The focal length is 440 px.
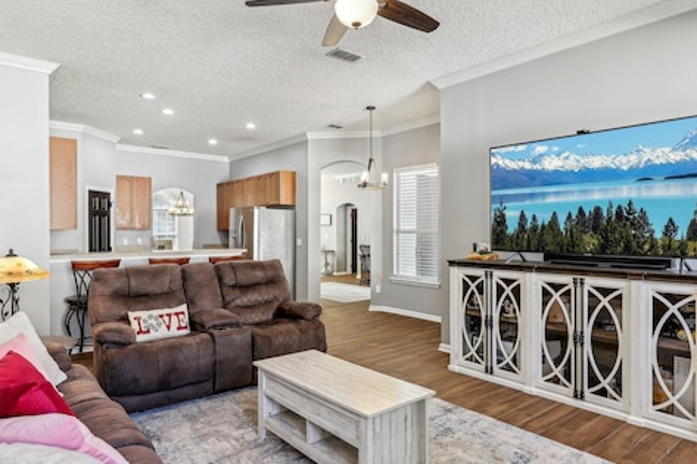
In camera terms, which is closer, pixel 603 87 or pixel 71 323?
pixel 603 87

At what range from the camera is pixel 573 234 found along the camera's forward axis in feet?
12.0

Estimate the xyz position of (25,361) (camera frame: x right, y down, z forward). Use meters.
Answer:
(-1.46, 0.59, 1.95)

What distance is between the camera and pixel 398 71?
4.51m

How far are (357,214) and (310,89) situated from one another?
7.90 metres

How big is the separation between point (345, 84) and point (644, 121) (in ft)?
9.33

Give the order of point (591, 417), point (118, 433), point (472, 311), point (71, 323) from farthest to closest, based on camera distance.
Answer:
point (71, 323) > point (472, 311) > point (591, 417) > point (118, 433)

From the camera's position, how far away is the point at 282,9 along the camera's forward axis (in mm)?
3181

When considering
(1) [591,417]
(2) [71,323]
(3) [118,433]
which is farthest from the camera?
(2) [71,323]

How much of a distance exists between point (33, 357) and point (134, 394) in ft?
3.47

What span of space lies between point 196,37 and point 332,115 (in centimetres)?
282

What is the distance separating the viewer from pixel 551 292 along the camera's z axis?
3.58 m

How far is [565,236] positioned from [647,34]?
1632mm

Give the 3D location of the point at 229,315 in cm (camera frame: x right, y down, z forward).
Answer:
(-104, 73, 379)

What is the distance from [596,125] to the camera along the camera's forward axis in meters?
3.68

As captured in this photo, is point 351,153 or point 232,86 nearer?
point 232,86

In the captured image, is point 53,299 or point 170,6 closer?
point 170,6

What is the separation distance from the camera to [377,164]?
288 inches

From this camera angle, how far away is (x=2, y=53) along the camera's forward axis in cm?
377

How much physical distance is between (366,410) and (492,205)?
2741 mm

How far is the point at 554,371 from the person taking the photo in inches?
140

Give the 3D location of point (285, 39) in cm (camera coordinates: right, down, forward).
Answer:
(-54, -164, 369)

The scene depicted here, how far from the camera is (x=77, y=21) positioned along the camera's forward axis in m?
3.27
